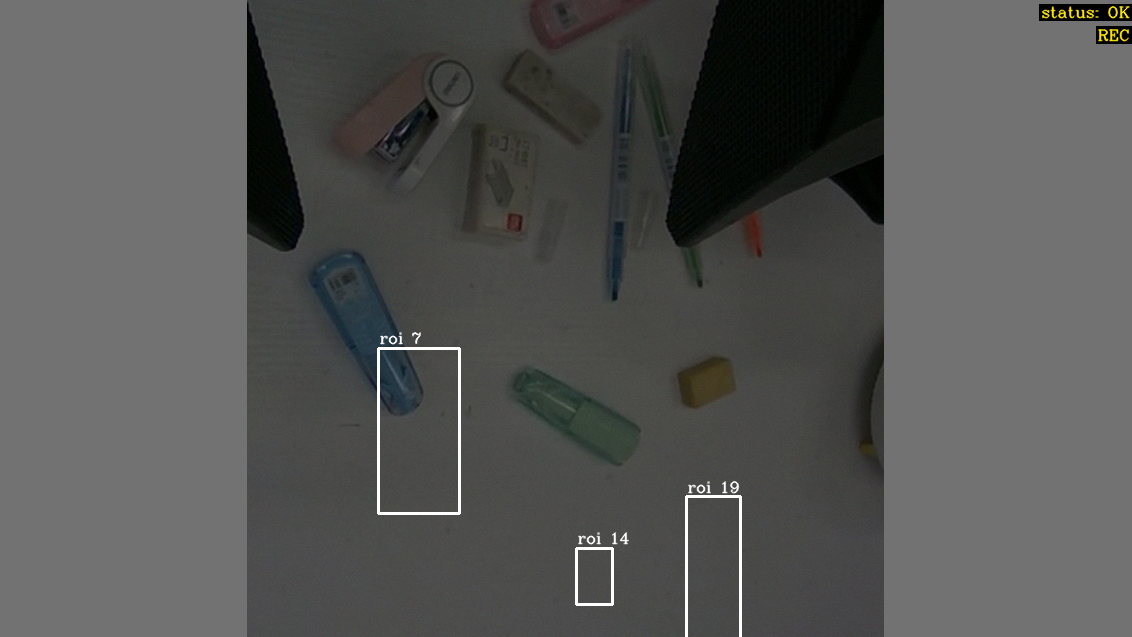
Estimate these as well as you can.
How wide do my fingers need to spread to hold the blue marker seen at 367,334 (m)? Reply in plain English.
Approximately 0.024 meters.
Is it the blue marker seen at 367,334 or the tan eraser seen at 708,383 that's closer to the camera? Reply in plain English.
The blue marker is closer.
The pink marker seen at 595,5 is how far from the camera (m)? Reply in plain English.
Somewhere near 0.330 meters.
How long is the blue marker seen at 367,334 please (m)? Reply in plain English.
I make the blue marker seen at 367,334 about 0.085 meters.
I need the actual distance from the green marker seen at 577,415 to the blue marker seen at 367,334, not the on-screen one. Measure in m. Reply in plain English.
Straight line: 0.127 meters.
